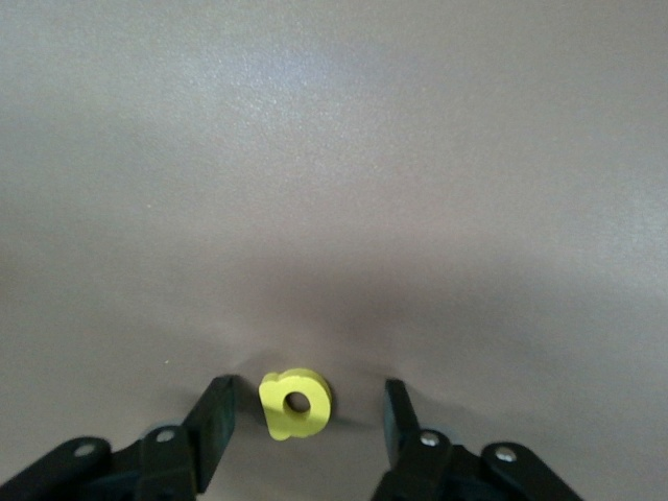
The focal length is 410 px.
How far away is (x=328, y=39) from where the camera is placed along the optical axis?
0.454 feet

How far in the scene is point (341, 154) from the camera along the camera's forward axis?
0.143m

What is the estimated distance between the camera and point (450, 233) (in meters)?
0.144

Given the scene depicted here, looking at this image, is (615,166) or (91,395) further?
(91,395)

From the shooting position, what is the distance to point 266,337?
0.153 m

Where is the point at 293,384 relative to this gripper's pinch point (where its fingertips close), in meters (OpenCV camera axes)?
(-0.005, -0.011, -0.017)

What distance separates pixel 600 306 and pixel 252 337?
12.8 centimetres

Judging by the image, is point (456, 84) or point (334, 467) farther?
point (334, 467)

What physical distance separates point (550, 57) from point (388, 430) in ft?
0.450

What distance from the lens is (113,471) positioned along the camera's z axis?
10.6 cm

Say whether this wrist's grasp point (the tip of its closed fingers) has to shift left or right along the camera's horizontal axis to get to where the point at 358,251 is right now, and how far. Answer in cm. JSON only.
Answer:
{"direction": "right", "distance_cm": 1.9}

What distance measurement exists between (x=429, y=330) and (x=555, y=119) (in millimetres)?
86

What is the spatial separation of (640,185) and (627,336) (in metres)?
0.054

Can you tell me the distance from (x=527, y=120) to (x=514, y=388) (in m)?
0.097

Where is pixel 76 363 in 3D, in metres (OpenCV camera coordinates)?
(-0.104, 0.044, 0.159)

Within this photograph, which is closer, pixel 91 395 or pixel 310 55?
pixel 310 55

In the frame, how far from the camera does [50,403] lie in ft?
0.532

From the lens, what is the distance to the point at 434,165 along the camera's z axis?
142mm

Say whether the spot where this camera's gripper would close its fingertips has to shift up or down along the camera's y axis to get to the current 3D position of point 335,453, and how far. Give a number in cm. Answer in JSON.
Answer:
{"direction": "down", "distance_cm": 1.9}

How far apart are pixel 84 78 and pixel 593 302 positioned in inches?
7.91

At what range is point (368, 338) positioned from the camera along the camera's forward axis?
15.1cm

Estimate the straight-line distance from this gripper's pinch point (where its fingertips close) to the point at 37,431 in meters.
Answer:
0.113

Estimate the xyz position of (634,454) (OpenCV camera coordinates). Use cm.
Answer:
(11.2, 7.6, 15.1)

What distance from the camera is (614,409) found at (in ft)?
0.489

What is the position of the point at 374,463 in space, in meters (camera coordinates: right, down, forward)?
(0.015, 0.083, 0.157)
